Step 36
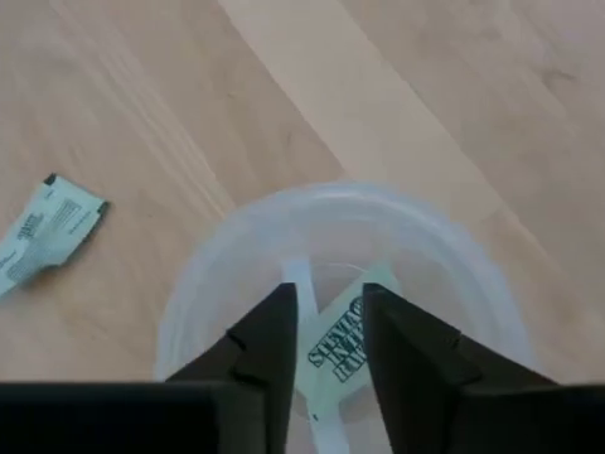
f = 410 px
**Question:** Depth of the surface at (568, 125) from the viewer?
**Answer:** 17.5 cm, roughly.

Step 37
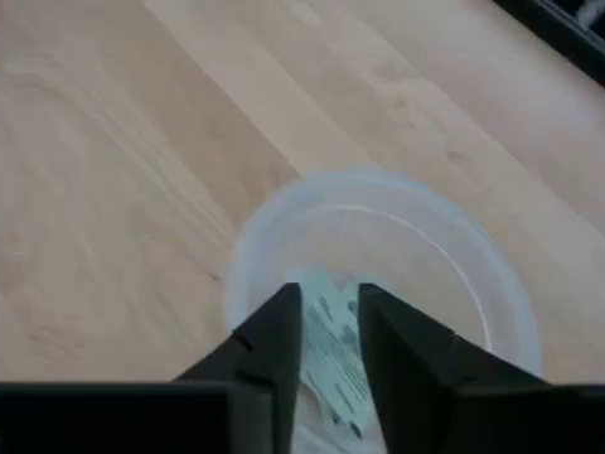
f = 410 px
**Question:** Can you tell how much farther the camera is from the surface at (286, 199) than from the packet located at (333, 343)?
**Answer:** It's 4.1 cm farther away.

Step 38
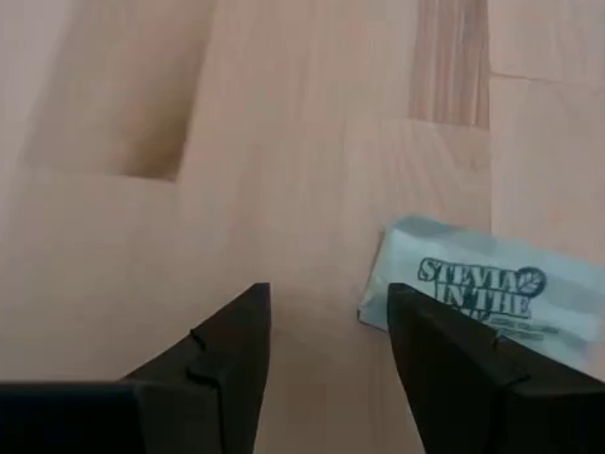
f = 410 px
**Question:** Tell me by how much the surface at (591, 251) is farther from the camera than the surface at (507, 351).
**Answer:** That's about 5.7 cm.

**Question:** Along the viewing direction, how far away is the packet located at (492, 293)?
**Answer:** It's 11.9 cm away.

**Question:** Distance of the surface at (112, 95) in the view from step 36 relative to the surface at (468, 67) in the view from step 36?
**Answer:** Straight line: 16.4 cm.

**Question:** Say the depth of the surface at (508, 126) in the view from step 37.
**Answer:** Roughly 30.9 cm from the viewpoint.

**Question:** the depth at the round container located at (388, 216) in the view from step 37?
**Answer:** Roughly 22.2 cm from the viewpoint.

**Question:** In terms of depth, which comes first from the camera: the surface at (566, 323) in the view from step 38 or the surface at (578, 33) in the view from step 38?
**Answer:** Going with the surface at (566, 323) in the view from step 38.

